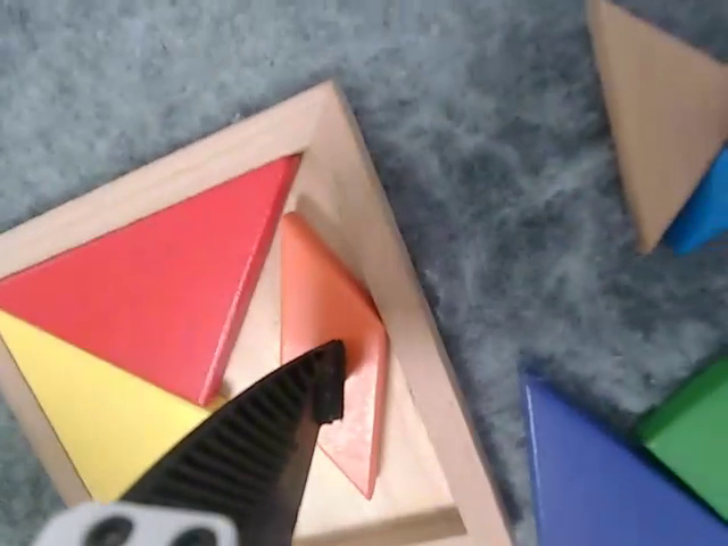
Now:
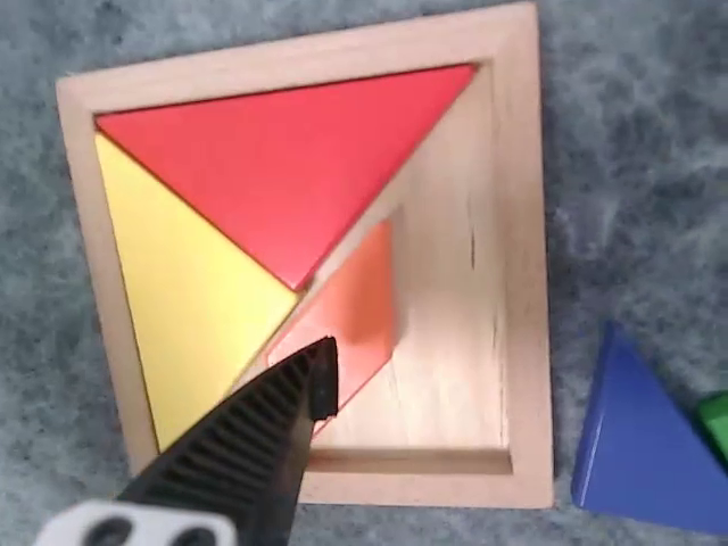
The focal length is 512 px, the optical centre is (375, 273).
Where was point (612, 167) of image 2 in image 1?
[471, 211]
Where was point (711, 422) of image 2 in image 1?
[651, 445]
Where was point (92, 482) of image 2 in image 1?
out of view
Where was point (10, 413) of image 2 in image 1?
out of view
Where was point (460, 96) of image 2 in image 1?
[301, 181]
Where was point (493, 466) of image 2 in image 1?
[453, 529]
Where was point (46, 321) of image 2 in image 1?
[13, 479]
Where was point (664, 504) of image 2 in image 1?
[630, 533]
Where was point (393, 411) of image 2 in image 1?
[344, 494]
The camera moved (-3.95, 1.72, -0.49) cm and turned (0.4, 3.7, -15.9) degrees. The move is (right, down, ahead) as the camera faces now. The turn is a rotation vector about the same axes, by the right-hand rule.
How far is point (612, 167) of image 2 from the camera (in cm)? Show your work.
In image 1: (471, 211)
Lens distortion: small
Corrected for the turn = (471, 211) rotated by (-0.4, -3.7, 15.9) degrees = (450, 239)
Shift in x = 450 − 612 = -162 px
Pixels from centre = 450 − 375 = 75 px
Depth = (focal length × move right − pixels from centre × move ahead) ÷ shift = (512 × (-3.95) − 75 × (-0.49)) ÷ (-162) = (-2022.4 − (-36.75)) ÷ (-162) = -1985.65 ÷ (-162) = 12.3 cm
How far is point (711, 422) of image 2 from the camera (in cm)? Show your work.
In image 1: (651, 445)
Lens distortion: small
Corrected for the turn = (651, 445) rotated by (-0.4, -3.7, 15.9) degrees = (555, 507)
Shift in x = 555 − 711 = -156 px
Pixels from centre = 555 − 375 = 180 px
Depth = (focal length × move right − pixels from centre × move ahead) ÷ shift = (512 × (-3.95) − 180 × (-0.49)) ÷ (-156) = (-2022.4 − (-88.2)) ÷ (-156) = -1934.2 ÷ (-156) = 12.4 cm
